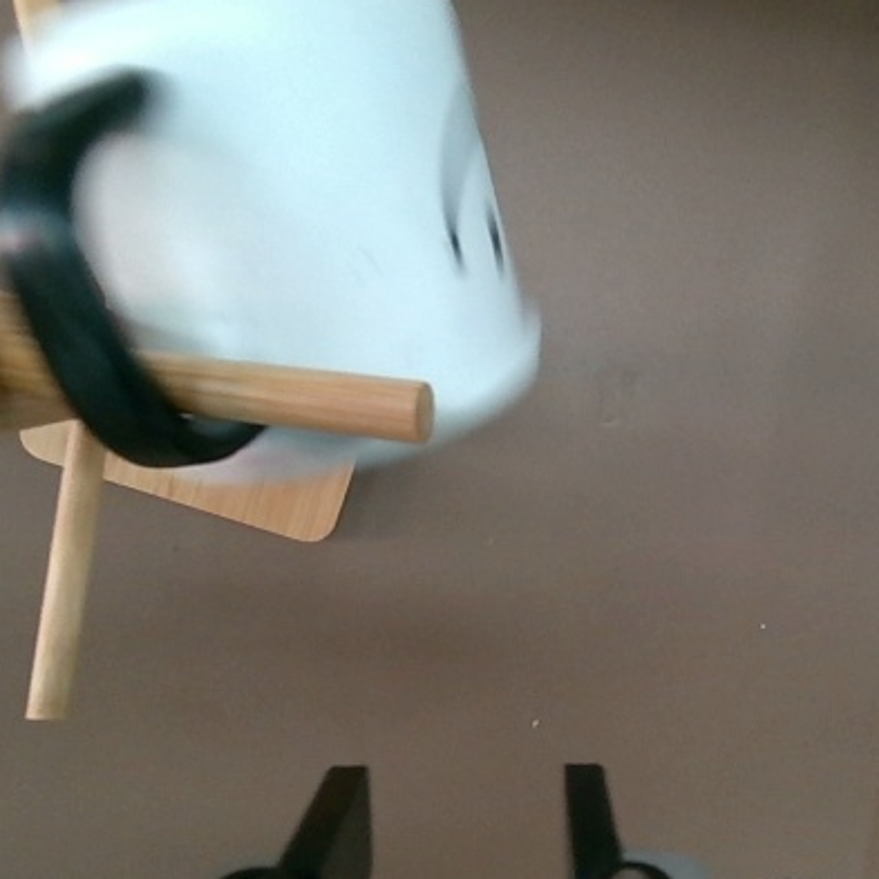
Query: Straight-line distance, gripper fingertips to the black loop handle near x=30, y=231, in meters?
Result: 0.122
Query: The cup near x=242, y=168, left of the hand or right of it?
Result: left
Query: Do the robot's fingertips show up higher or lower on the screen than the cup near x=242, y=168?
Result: lower
